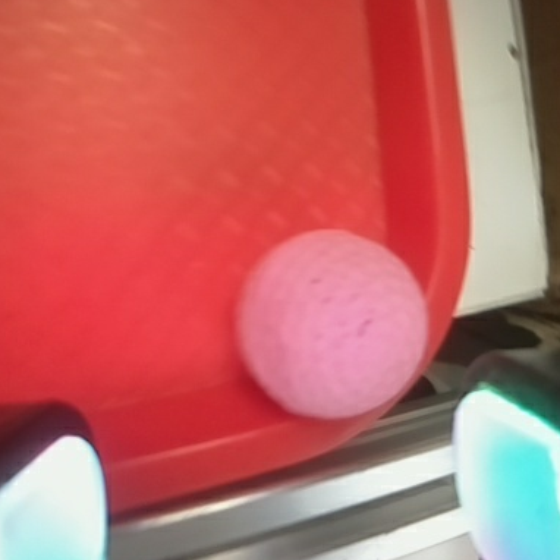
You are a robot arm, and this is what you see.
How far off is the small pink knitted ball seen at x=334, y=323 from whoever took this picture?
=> The small pink knitted ball seen at x=334, y=323 appears at a camera distance of 9.4 cm.
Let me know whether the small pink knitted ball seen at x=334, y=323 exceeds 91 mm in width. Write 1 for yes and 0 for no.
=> 0
